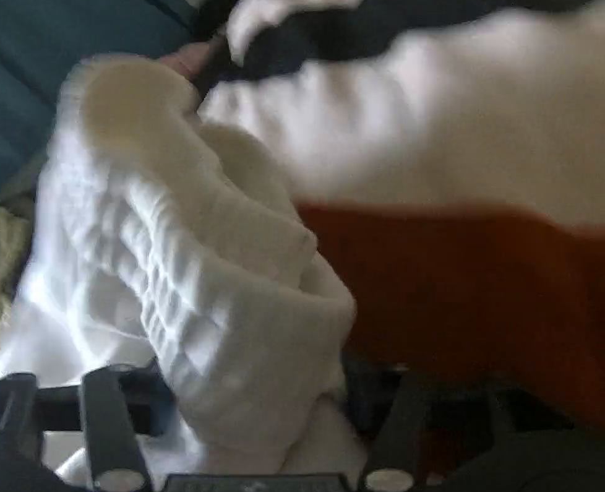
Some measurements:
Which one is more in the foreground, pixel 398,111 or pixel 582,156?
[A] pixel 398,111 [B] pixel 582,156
[B] pixel 582,156
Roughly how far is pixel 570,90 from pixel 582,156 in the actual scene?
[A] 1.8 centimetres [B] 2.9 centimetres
[B] 2.9 centimetres
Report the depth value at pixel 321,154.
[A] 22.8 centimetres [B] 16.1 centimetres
[A] 22.8 centimetres
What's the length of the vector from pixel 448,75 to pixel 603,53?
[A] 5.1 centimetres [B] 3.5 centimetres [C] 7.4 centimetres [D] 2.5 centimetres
[C] 7.4 centimetres
